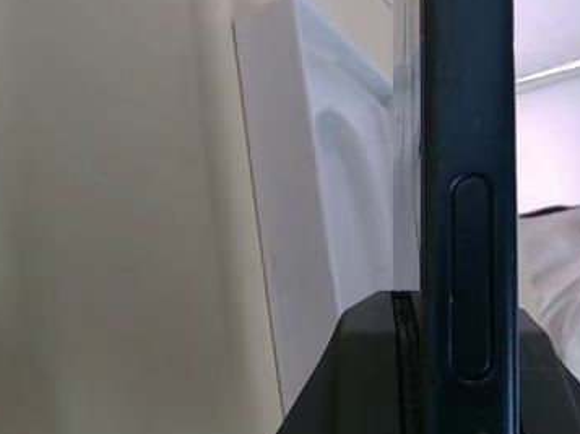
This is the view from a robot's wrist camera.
point (x=38, y=116) or point (x=509, y=360) nearer to camera point (x=509, y=360)
point (x=353, y=407) or point (x=38, y=373) nearer to camera point (x=353, y=407)
point (x=127, y=156) or the phone at pixel (x=467, y=186) nearer to camera phone at pixel (x=467, y=186)
point (x=317, y=223) or point (x=463, y=210) nearer to camera point (x=463, y=210)
If I drew a straight line from point (x=127, y=156) to point (x=38, y=116), how long would it be, in cm? Number only. 2.5
How far from point (x=317, y=223) is the phone at pixel (x=467, y=186), in cm? Number only. 13.2
